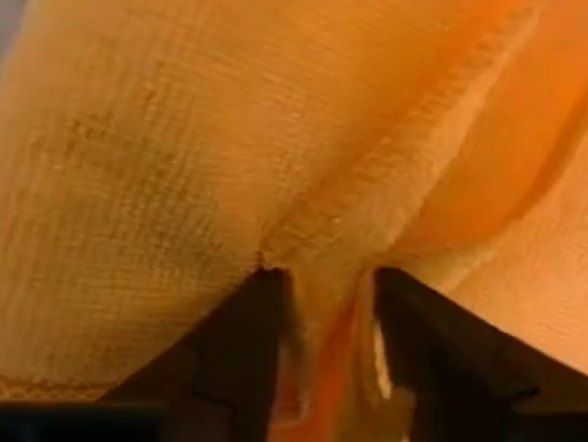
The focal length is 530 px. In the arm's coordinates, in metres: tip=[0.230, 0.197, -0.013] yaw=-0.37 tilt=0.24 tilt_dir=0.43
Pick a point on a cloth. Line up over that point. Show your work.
Cloth: at (323, 286)
Going straight down, the gripper lands at: (334, 283)
Error right in the picture ≈ -0.003 m
Error up in the picture ≈ -0.001 m
Picture right, in the arm's axes = (cos(yaw), sin(yaw)) = (cos(-0.37), sin(-0.37)) = (0.932, -0.362)
Picture up, in the arm's axes = (-sin(yaw), cos(yaw)) = (0.362, 0.932)
Move = error right × picture right + error up × picture up = -0.003 × (0.932, -0.362) + (-0.001) × (0.362, 0.932) = (-0.003, 0.000) m
New position = tip + move = (0.230, 0.197) + (-0.003, 0.000) = (0.227, 0.197) m
Length of the move = √((-0.003)² + 0.000²) = 0.003 m
Lined up to begin with (within 0.02 m)? 0.003 < 0.02, so yes
